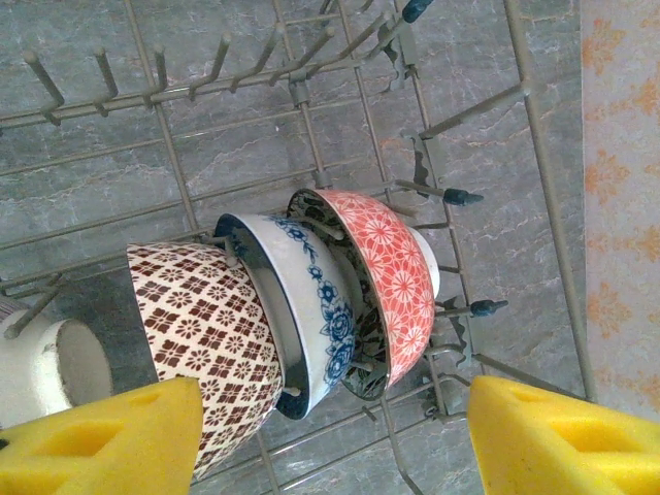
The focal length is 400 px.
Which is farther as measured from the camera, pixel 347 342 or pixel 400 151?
pixel 400 151

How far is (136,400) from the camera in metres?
0.078

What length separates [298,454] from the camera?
0.998ft

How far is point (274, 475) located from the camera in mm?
288

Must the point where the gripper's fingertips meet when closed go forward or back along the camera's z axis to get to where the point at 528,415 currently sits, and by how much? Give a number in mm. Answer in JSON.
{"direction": "back", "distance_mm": 23}

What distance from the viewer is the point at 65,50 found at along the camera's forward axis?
0.260 m

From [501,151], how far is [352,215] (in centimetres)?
23.6

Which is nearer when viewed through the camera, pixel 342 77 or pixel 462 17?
pixel 342 77

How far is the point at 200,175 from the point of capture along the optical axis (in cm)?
28.4

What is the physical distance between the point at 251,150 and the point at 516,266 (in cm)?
25.1

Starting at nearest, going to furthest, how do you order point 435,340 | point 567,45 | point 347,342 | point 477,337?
point 347,342 < point 477,337 < point 435,340 < point 567,45

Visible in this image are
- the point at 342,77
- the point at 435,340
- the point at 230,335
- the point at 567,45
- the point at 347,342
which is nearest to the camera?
the point at 230,335

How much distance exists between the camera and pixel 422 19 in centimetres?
33.5

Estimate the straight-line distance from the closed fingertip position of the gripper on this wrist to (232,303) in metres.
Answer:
0.086

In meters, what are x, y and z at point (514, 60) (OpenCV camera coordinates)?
(0.163, -0.167, 0.363)

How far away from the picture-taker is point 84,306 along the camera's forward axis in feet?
0.862

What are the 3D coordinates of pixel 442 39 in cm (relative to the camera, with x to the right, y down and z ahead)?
(9.3, -17.4, 34.1)

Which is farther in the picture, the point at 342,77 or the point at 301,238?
the point at 342,77

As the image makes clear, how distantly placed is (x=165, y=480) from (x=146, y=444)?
12 millimetres

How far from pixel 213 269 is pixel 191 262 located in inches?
0.39

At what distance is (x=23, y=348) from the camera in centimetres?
15.6

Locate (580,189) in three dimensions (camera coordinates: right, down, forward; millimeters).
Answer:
(236, -53, 384)

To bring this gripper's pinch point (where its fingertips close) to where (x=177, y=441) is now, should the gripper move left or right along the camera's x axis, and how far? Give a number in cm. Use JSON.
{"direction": "left", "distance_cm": 3.2}

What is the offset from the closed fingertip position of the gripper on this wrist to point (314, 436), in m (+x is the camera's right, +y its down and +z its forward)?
(-0.016, 0.110, 0.210)

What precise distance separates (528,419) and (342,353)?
0.128 meters

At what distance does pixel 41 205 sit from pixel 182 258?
0.491ft

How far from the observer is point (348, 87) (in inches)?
12.45
